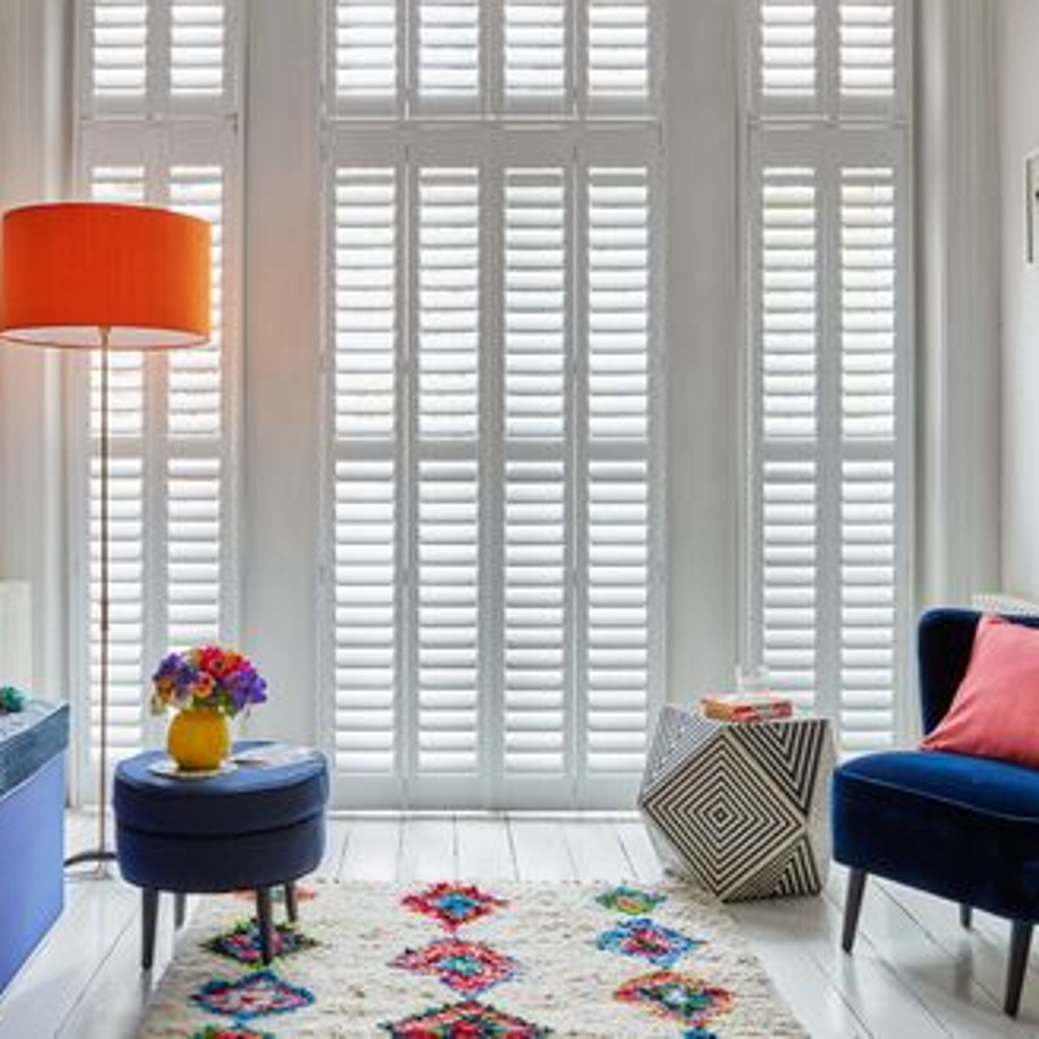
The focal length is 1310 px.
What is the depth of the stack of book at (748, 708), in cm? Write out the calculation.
Edge pixels: (700, 708), (795, 708)
Actual span ≈ 24.2 cm
Apparent span = 795 - 700 = 95 px
Distance from the camera = focal length * actual span / apparent span = 1310 * 24.2 / 95 = 333.7 cm
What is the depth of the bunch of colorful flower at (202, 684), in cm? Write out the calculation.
Edge pixels: (151, 678), (268, 684)
Actual span ≈ 25.3 cm
Apparent span = sqrt((268 - 151)^2 + (684 - 678)^2) = 117 px
Distance from the camera = focal length * actual span / apparent span = 1310 * 25.3 / 117 = 283.3 cm
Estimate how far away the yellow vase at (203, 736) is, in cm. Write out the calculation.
Edge pixels: (166, 740), (232, 740)
Actual span ≈ 14.2 cm
Apparent span = 232 - 166 = 66 px
Distance from the camera = focal length * actual span / apparent span = 1310 * 14.2 / 66 = 281.8 cm
